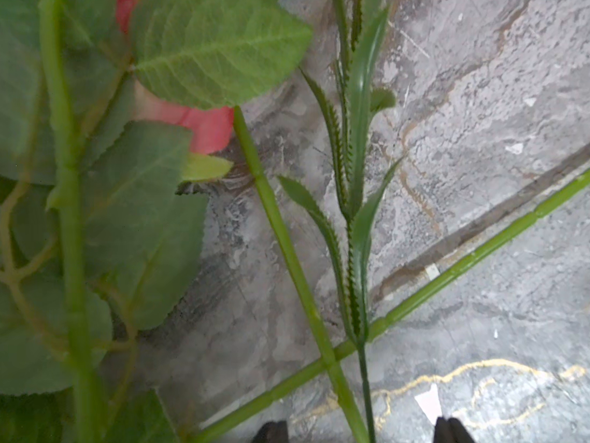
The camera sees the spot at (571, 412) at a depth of 5 inches.
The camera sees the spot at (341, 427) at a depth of 6 inches.
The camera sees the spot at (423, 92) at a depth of 6 inches.
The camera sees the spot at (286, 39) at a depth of 4 inches.
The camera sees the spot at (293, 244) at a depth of 6 inches.
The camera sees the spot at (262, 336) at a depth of 6 inches.
